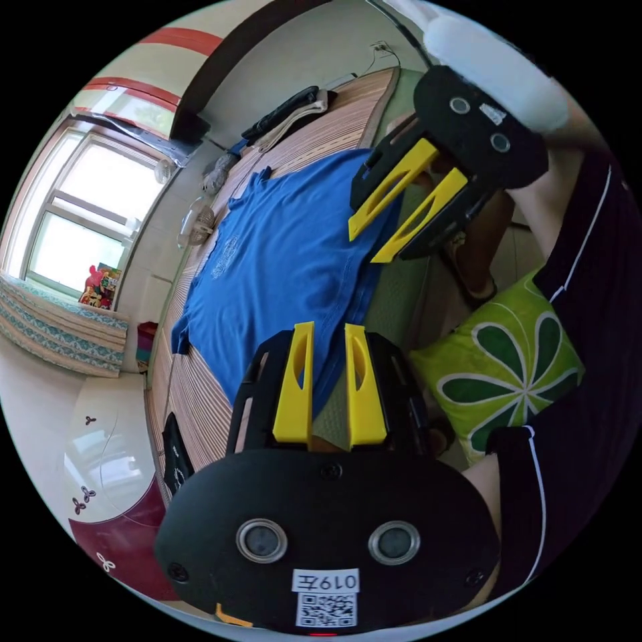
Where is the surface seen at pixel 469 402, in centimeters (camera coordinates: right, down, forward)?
(24.2, 12.6, 24.3)

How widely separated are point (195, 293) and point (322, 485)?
0.87 meters

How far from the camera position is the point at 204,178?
4.945 ft

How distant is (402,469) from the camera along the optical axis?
0.150ft

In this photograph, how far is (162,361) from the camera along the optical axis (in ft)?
3.56

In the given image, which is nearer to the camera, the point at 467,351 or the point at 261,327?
the point at 467,351

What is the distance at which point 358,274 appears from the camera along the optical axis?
28.0cm

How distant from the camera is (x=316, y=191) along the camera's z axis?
348mm

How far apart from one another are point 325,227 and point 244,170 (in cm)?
132.2

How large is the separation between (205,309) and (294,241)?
1.305 ft

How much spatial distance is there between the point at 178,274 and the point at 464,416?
7.458 ft

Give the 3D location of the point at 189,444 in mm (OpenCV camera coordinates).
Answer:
(-485, 424, 493)

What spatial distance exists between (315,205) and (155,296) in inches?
87.97

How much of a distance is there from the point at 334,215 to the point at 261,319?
0.761 ft

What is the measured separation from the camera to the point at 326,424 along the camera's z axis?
273 mm

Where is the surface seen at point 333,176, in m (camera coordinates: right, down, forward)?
(0.019, -0.315, 0.325)

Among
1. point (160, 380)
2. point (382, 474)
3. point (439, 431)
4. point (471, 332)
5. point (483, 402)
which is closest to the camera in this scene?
point (382, 474)

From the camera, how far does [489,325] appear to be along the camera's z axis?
0.25m

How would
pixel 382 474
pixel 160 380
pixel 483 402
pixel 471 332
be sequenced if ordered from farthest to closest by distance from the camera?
pixel 160 380
pixel 471 332
pixel 483 402
pixel 382 474

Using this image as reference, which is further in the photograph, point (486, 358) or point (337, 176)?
point (337, 176)

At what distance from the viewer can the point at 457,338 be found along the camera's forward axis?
0.946 ft

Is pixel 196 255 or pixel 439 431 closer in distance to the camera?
pixel 439 431

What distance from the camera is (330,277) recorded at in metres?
0.29
